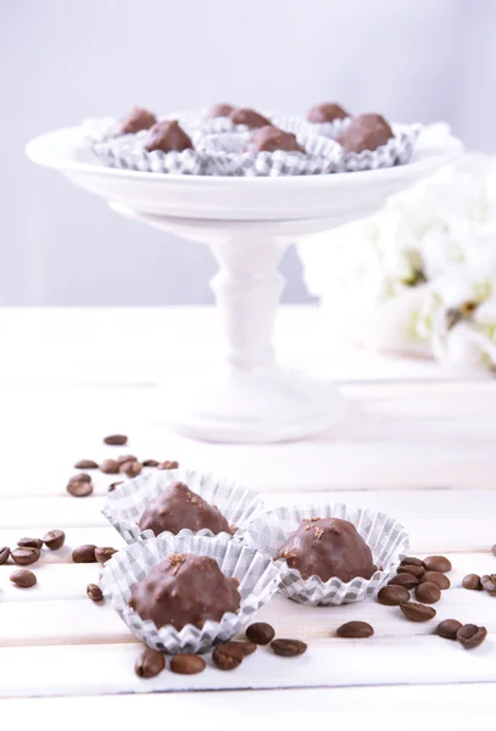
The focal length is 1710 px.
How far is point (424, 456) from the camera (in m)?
0.65
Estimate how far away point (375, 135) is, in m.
0.65
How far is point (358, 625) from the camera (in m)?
0.50
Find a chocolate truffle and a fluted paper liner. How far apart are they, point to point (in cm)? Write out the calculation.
Chocolate truffle: at (185, 592), depth: about 48.4 cm
Fluted paper liner: at (229, 564), depth: about 51.4 cm
Offset across the image: about 1.3 cm
Depth offset = 51.4 - 48.4 = 3.0 cm
Distance = sqrt(offset across the image^2 + depth offset^2) = sqrt(1.3^2 + 3.0^2) = 3.3 cm
